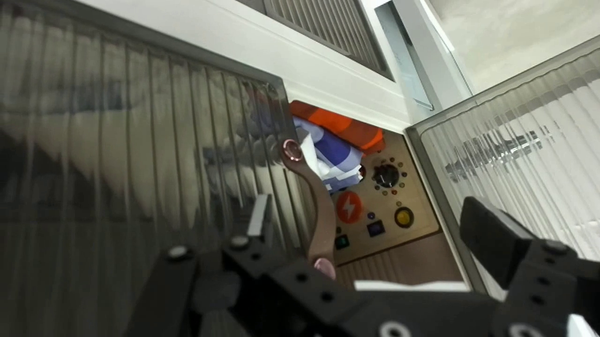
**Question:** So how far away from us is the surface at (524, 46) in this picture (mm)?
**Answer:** Depth: 2041 millimeters.

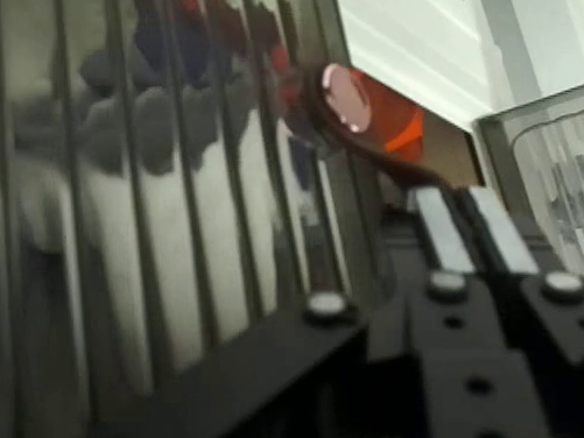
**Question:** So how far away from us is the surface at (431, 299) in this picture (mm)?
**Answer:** Depth: 126 millimeters.

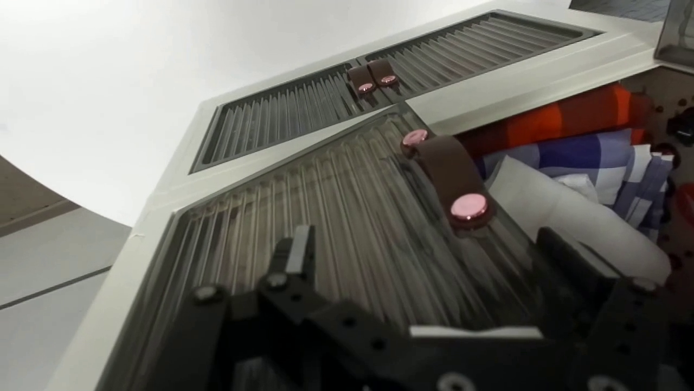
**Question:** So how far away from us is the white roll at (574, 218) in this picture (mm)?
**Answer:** Depth: 290 millimeters.

